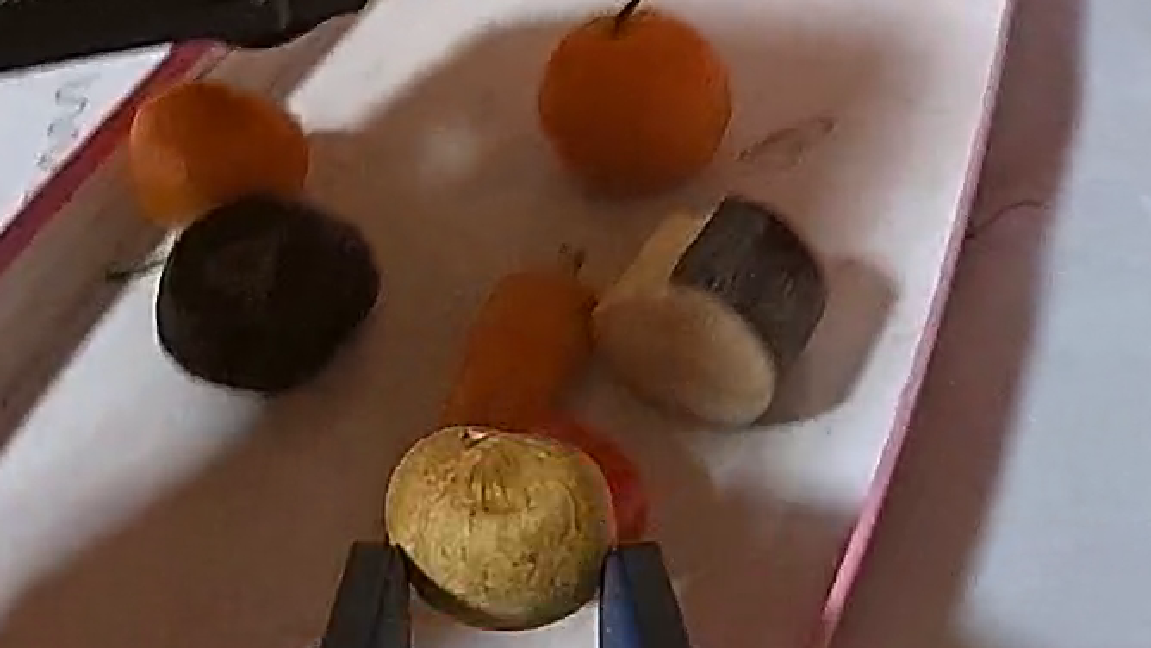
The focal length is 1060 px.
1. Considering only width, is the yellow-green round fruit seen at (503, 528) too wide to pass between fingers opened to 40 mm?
no
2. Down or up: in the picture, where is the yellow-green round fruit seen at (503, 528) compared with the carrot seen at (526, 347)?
down
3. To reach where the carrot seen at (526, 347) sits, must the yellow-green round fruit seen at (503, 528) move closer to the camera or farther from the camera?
farther
